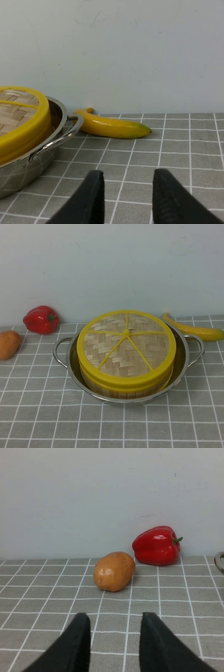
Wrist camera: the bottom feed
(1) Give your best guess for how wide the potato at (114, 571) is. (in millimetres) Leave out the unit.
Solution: 68
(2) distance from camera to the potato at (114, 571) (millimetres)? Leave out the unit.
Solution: 462
